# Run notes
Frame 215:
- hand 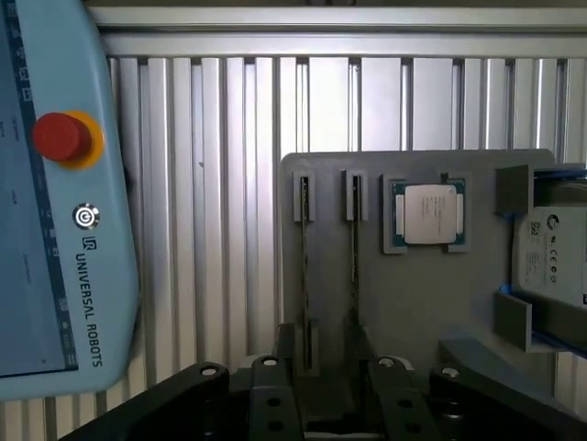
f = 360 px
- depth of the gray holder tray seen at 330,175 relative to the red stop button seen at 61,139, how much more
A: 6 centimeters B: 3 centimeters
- A: 6 centimeters
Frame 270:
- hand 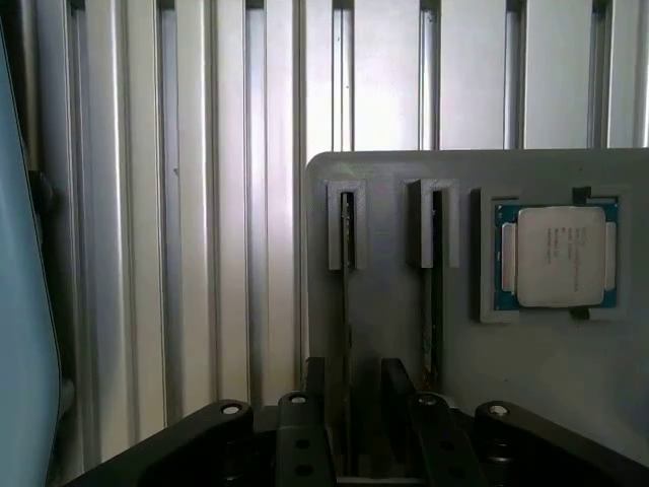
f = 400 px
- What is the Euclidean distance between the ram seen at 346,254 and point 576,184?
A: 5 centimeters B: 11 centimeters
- B: 11 centimeters
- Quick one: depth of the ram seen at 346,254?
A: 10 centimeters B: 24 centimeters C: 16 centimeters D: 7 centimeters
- C: 16 centimeters
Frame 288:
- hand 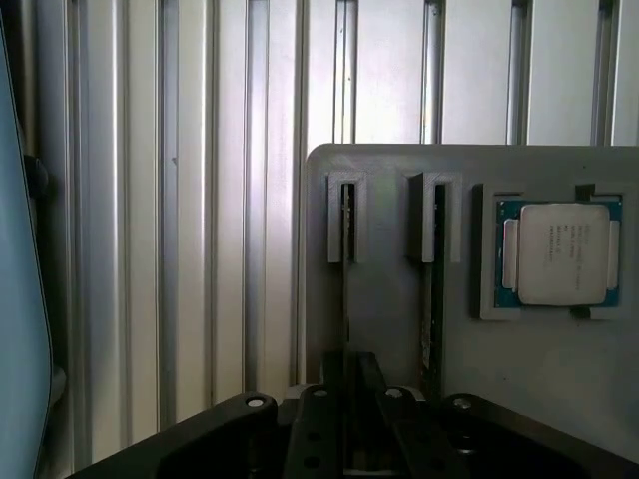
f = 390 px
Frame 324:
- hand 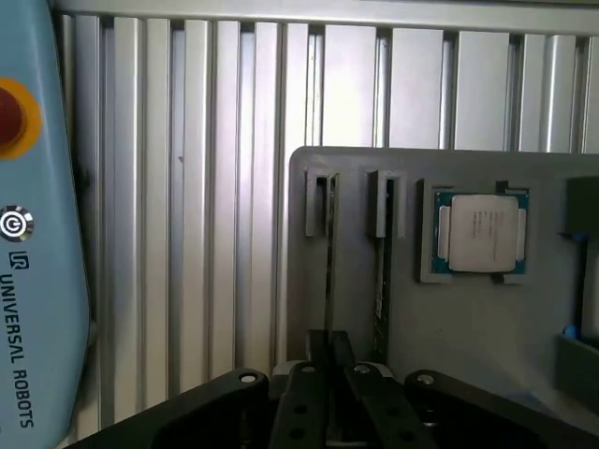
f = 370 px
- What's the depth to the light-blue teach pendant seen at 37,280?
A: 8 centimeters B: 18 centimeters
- B: 18 centimeters
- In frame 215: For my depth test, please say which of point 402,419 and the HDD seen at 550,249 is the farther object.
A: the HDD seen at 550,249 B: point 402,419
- A: the HDD seen at 550,249
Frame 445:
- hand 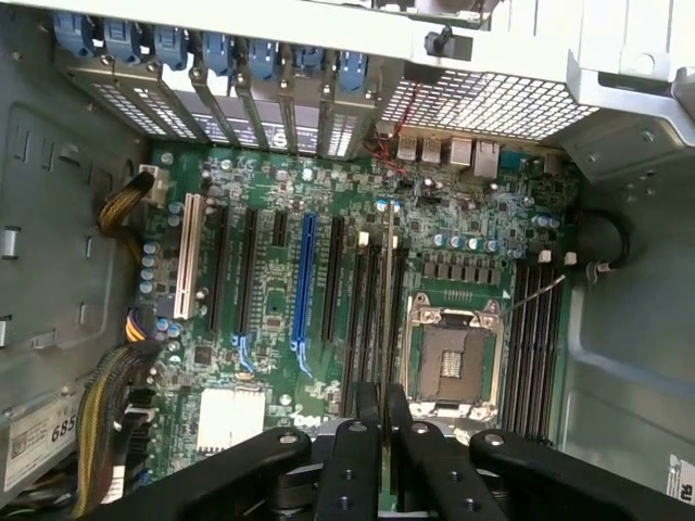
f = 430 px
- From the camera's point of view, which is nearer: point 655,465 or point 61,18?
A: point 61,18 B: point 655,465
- A: point 61,18
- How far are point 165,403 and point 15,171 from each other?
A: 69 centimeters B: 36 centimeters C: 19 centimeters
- C: 19 centimeters
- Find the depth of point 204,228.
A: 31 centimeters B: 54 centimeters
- A: 31 centimeters
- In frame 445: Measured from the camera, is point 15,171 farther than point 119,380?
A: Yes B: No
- B: No
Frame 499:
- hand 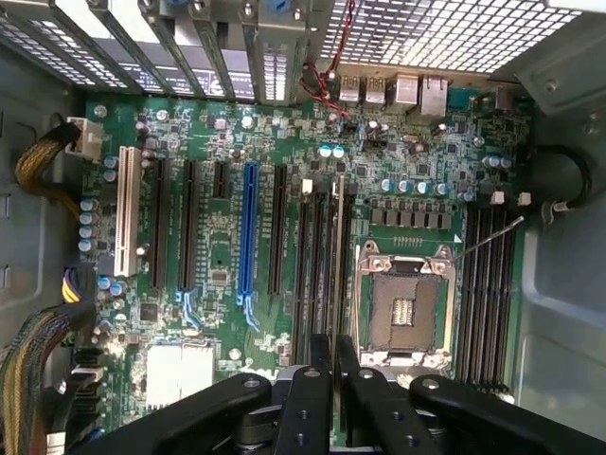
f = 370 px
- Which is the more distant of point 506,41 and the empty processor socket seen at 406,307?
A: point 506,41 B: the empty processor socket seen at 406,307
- B: the empty processor socket seen at 406,307
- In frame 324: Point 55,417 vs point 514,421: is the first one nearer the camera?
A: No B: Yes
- A: No
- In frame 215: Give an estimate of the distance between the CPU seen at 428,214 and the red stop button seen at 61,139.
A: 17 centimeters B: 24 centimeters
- B: 24 centimeters
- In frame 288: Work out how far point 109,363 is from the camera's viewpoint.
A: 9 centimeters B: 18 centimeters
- B: 18 centimeters
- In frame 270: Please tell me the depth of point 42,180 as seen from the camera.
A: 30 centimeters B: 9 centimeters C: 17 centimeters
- C: 17 centimeters
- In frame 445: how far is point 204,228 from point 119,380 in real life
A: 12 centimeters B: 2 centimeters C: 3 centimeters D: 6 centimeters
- A: 12 centimeters
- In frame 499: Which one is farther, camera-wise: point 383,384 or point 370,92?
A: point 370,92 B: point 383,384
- A: point 370,92
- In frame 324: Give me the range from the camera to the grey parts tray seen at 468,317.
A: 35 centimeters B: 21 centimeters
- B: 21 centimeters
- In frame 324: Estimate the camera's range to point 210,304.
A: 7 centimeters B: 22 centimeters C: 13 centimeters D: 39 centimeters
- B: 22 centimeters
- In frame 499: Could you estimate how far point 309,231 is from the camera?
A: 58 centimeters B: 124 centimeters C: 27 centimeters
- C: 27 centimeters
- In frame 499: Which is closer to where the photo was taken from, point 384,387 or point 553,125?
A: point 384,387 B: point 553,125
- A: point 384,387
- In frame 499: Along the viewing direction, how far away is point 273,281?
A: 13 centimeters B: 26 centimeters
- B: 26 centimeters
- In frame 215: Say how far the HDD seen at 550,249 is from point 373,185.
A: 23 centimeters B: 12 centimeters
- B: 12 centimeters
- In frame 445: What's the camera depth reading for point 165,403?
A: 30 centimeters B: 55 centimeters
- A: 30 centimeters
